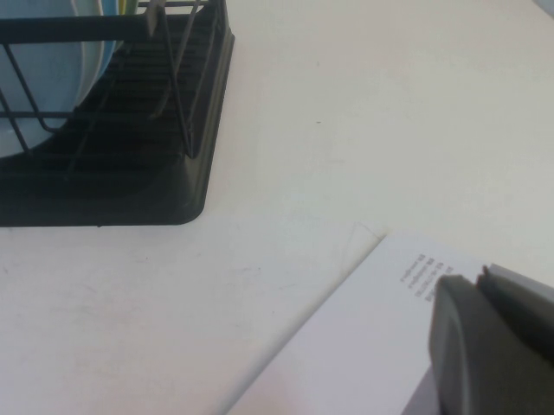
Find the white printed sheet. Give the pixel, then the depth in mm.
363,347, 246 mm
